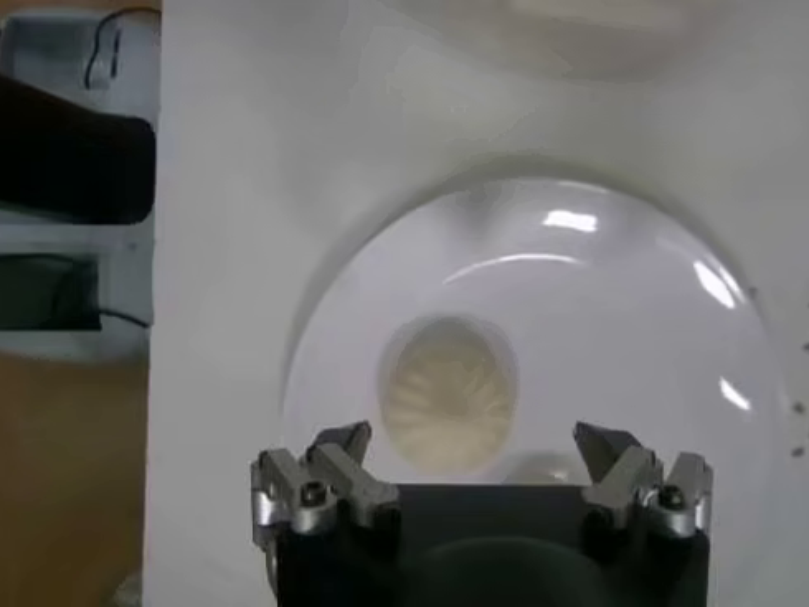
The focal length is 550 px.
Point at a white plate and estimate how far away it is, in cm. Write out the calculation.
Location: (547, 258)
Edges: (335, 280), (776, 429)
Size in pixels = √((776 − 335)² + (429 − 280)²) = 465 px
Physical size ≈ 29.2 cm
Distance from the camera = focal length × physical size ÷ size in pixels = 550 × 29.2 ÷ 465 = 34.5 cm
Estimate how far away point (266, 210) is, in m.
0.346
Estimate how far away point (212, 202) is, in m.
0.344
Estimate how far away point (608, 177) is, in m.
0.361
